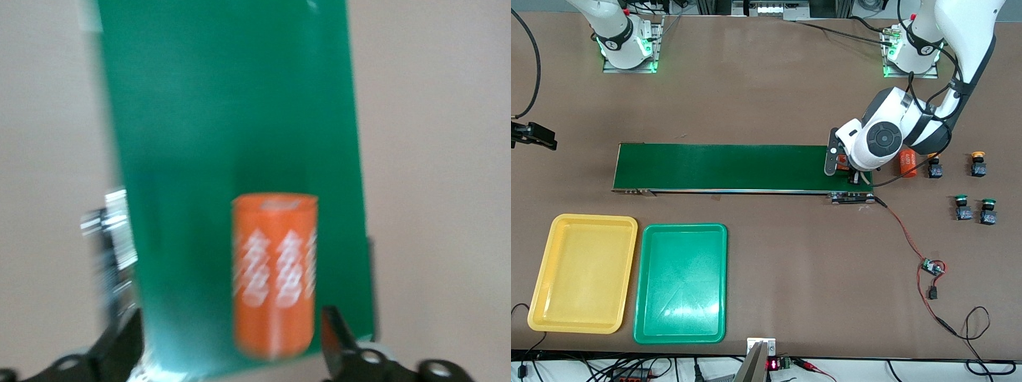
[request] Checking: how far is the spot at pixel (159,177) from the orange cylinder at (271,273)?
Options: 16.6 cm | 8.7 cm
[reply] 8.7 cm
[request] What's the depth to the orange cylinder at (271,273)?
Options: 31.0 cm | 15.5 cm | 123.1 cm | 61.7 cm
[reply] 15.5 cm
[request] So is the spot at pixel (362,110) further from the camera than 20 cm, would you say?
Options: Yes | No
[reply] Yes
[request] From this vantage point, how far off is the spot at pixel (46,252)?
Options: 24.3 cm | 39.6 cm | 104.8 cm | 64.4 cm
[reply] 24.3 cm
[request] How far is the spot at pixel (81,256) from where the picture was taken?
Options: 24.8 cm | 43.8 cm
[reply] 24.8 cm
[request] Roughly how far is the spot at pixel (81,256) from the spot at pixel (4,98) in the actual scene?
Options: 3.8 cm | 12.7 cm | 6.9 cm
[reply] 12.7 cm
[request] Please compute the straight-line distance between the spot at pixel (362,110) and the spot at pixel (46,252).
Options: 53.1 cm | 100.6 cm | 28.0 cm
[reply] 28.0 cm
